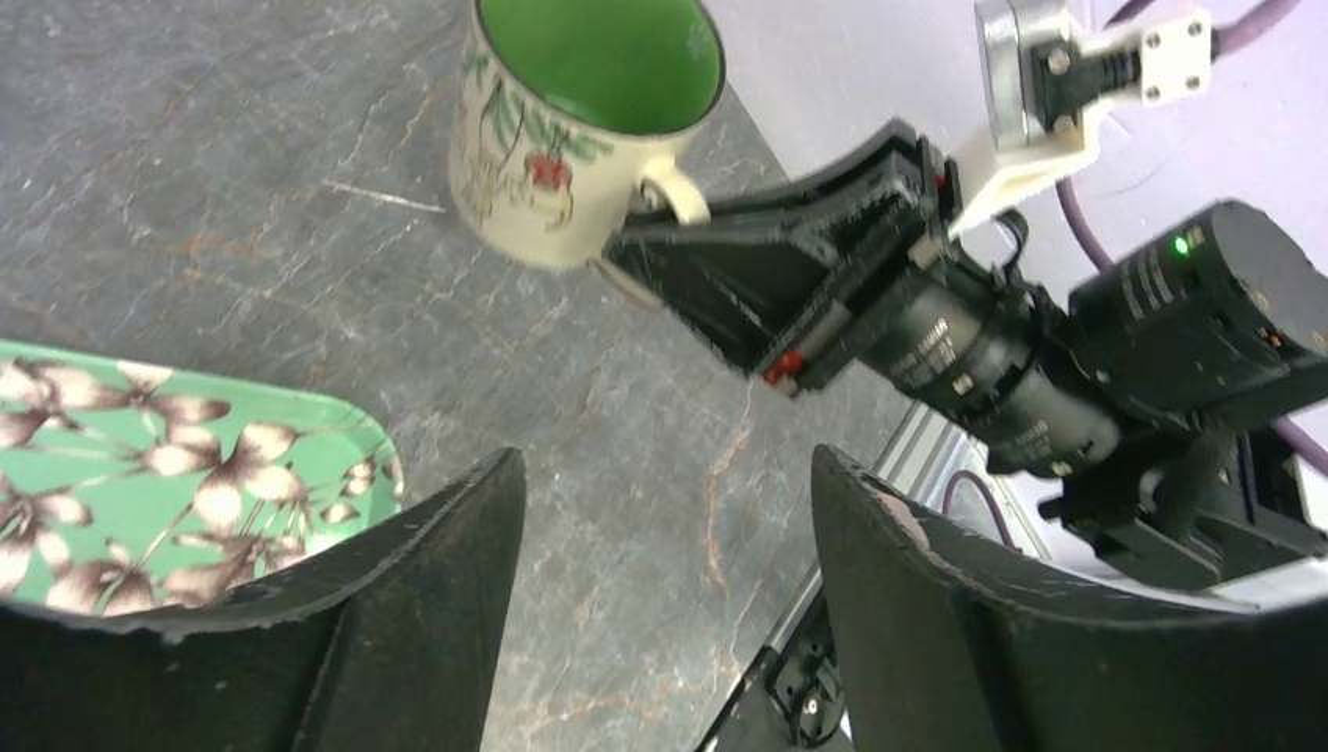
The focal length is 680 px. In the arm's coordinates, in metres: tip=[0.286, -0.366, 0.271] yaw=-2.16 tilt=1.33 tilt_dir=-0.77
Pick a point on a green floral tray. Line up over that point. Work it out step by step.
Green floral tray: at (187, 478)
Going straight down, the gripper lands at: (372, 573)
Offset right in the image ≈ -0.087 m
Offset up in the image ≈ 0.036 m
Image right, in the arm's axes = (cos(yaw), sin(yaw)) = (cos(-2.16), sin(-2.16)) = (-0.556, -0.831)
Image up, in the arm's axes = (-sin(yaw), cos(yaw)) = (0.831, -0.556)
Move = offset right × image right + offset up × image up = -0.087 × (-0.556, -0.831) + 0.036 × (0.831, -0.556) = (0.078, 0.052) m
New position = tip + move = (0.286, -0.366) + (0.078, 0.052) = (0.364, -0.314) m
Length of the move = √(0.078² + 0.052²) = 0.094 m
Already lined up (within 0.02 m)? 0.094 ≥ 0.02, so no
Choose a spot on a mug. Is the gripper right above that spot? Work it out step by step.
Mug: at (592, 74)
Going straight down, the gripper lands at: (372, 573)
Offset right in the image ≈ 0.027 m
Offset up in the image ≈ 0.214 m
Image right, in the arm's axes = (cos(yaw), sin(yaw)) = (cos(-2.16), sin(-2.16)) = (-0.556, -0.831)
Image up, in the arm's axes = (-sin(yaw), cos(yaw)) = (0.831, -0.556)
Move = offset right × image right + offset up × image up = 0.027 × (-0.556, -0.831) + 0.214 × (0.831, -0.556) = (0.163, -0.141) m
New position = tip + move = (0.286, -0.366) + (0.163, -0.141) = (0.449, -0.507) m
Length of the move = √(0.163² + (-0.141)²) = 0.216 m
Lined up (within 0.02 m)? 0.216 ≥ 0.02, so no
